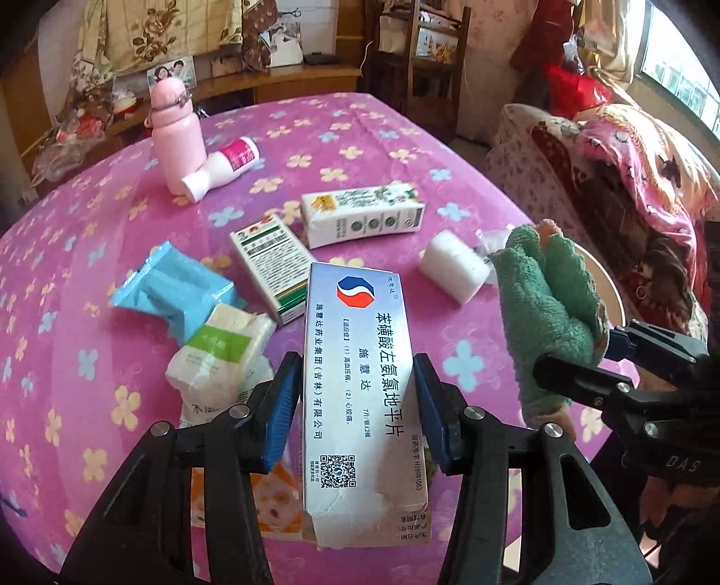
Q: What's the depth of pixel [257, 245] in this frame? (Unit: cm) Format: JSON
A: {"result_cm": 23.0}
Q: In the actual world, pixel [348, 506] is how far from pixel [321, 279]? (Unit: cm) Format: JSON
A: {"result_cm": 9.4}
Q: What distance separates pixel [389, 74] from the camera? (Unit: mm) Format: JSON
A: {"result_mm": 1106}
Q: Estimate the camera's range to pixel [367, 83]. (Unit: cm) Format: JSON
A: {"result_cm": 133.0}
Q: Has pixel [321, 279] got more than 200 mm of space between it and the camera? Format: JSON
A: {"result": false}
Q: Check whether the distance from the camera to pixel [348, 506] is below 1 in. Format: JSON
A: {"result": false}
